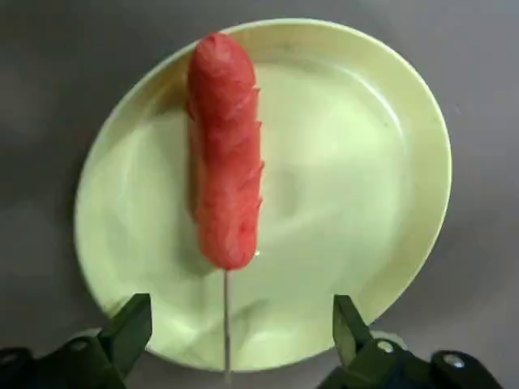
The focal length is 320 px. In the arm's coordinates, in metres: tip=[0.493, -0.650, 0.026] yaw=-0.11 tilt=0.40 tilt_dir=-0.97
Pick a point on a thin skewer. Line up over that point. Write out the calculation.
Thin skewer: pixel (228, 323)
Where the gripper would land: (236, 275)
Offset right in the picture ~ -0.007 m
Offset up in the picture ~ -0.028 m
Picture right, in the arm's axes = (cos(yaw), sin(yaw)) = (cos(-0.11), sin(-0.11)) = (0.994, -0.110)
Picture up, in the arm's axes = (-sin(yaw), cos(yaw)) = (0.110, 0.994)
Move = offset right * picture right + offset up * picture up = -0.007 * (0.994, -0.110) + (-0.028) * (0.110, 0.994) = (-0.010, -0.027) m
Goal = tip + move = (0.493, -0.650) + (-0.010, -0.027) = (0.483, -0.677) m
Distance to move = sqrt((-0.010)**2 + (-0.027)**2) = 0.029 m
Lined up before moving (within 0.02 m)? 0.029 >= 0.02, so no
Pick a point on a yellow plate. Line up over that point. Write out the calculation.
Yellow plate: pixel (340, 203)
Where the gripper would land: (236, 275)
Offset right in the picture ~ 0.060 m
Offset up in the picture ~ 0.036 m
Picture right, in the arm's axes = (cos(yaw), sin(yaw)) = (cos(-0.11), sin(-0.11)) = (0.994, -0.110)
Picture up, in the arm's axes = (-sin(yaw), cos(yaw)) = (0.110, 0.994)
Move = offset right * picture right + offset up * picture up = 0.060 * (0.994, -0.110) + 0.036 * (0.110, 0.994) = (0.064, 0.029) m
Goal = tip + move = (0.493, -0.650) + (0.064, 0.029) = (0.557, -0.621) m
Distance to move = sqrt(0.064**2 + 0.029**2) = 0.070 m
Lined up before moving (within 0.02 m)? 0.070 >= 0.02, so no
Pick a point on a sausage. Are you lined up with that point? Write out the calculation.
Sausage: pixel (225, 154)
Where the gripper would land: (236, 275)
Offset right in the picture ~ -0.005 m
Offset up in the picture ~ 0.074 m
Picture right, in the arm's axes = (cos(yaw), sin(yaw)) = (cos(-0.11), sin(-0.11)) = (0.994, -0.110)
Picture up, in the arm's axes = (-sin(yaw), cos(yaw)) = (0.110, 0.994)
Move = offset right * picture right + offset up * picture up = -0.005 * (0.994, -0.110) + 0.074 * (0.110, 0.994) = (0.003, 0.074) m
Goal = tip + move = (0.493, -0.650) + (0.003, 0.074) = (0.496, -0.576) m
Distance to move = sqrt(0.003**2 + 0.074**2) = 0.074 m
Lined up (within 0.02 m)? 0.074 >= 0.02, so no
